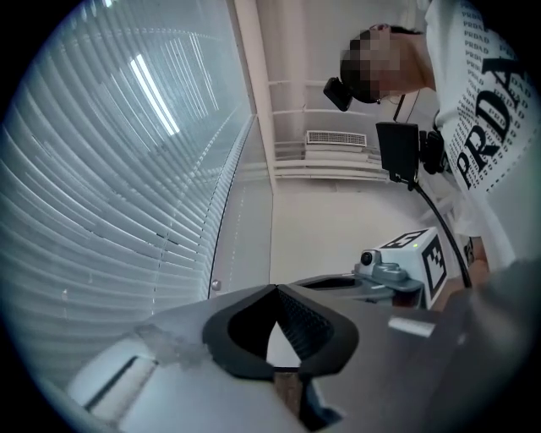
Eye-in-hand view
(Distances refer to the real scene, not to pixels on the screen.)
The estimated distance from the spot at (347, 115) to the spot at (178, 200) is 2.20 m.
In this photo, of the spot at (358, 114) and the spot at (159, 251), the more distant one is the spot at (358, 114).
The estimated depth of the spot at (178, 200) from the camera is 0.26 m.
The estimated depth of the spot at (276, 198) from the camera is 2.09 m.
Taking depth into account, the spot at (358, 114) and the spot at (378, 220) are 1.68 m apart.
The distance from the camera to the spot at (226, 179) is 0.48 m.
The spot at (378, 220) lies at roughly 1.80 m from the camera.
